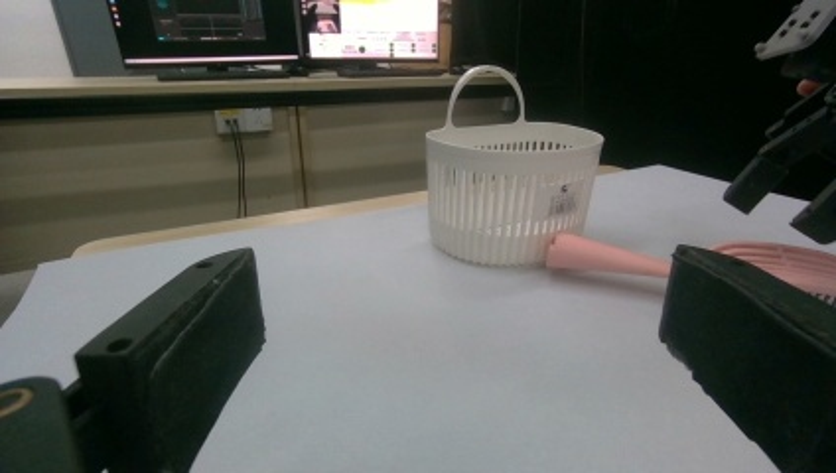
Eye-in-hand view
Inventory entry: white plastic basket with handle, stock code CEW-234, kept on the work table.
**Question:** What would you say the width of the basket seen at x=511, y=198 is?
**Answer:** 0.142 m

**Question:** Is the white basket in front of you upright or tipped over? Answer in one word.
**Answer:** Upright

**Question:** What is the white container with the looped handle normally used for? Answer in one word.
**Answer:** Storage

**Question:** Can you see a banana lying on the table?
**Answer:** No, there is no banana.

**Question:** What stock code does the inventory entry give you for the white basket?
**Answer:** CEW-234

